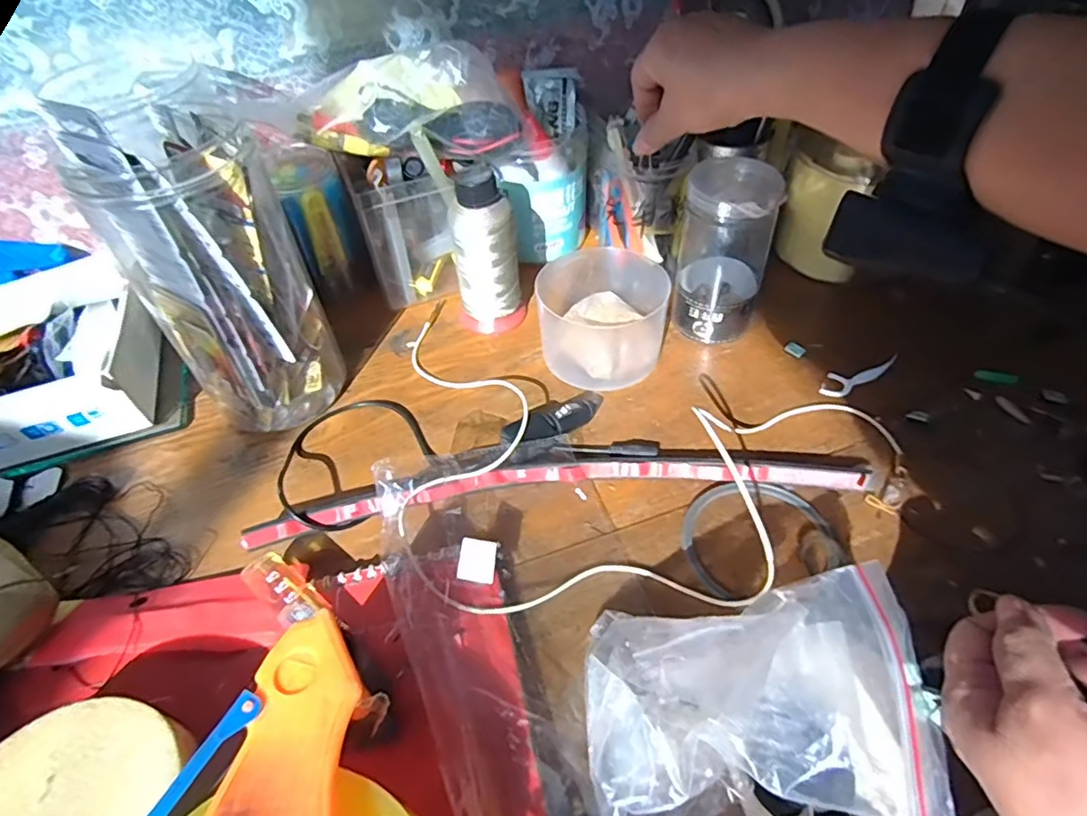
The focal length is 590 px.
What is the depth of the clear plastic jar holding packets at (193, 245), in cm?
38.9
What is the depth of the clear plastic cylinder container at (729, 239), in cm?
44.5
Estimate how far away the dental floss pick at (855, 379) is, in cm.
43.7
